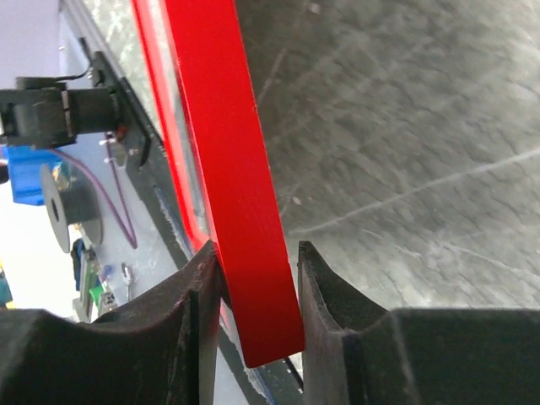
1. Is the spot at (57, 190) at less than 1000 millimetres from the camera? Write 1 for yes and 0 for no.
1
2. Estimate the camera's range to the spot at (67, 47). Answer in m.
Approx. 0.705 metres.
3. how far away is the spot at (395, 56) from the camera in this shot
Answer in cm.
Approx. 21.0 centimetres.
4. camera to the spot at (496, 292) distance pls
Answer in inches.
Approx. 7.7 inches.
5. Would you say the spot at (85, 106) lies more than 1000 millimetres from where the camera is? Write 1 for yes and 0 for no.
0
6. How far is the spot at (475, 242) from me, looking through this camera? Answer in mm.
Approx. 199 millimetres.
